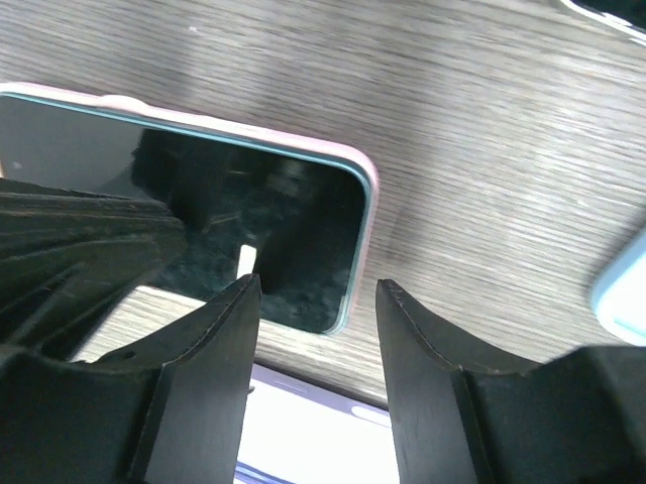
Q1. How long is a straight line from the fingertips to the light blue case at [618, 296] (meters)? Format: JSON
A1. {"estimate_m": 0.107}

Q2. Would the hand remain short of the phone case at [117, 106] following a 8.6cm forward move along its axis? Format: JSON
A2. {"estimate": false}

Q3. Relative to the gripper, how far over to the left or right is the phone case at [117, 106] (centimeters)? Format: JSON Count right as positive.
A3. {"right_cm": -7.1}

